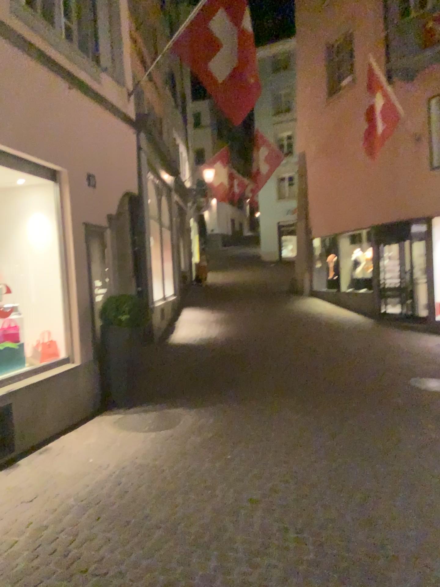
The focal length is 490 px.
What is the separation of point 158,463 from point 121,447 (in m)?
0.46

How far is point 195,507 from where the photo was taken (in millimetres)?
3238

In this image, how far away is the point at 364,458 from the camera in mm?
4145

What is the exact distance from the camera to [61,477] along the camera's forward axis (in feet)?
11.8

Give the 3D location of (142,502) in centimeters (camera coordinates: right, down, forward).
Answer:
(-52, 145, 327)

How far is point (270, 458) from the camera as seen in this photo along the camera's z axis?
4039 mm

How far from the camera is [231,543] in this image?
285 cm

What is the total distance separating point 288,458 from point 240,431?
668 mm

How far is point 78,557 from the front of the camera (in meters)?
2.64

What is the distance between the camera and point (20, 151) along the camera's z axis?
14.4 feet

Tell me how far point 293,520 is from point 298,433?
1.52 meters

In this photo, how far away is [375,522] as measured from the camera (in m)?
3.15

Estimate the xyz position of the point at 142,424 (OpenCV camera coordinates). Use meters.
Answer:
(-0.75, 1.33, 4.72)

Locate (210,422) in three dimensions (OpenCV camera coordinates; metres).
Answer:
(-0.08, 1.33, 4.80)

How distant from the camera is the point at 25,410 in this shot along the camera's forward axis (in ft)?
14.2

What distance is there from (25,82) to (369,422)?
467 cm

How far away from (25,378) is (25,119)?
237 cm
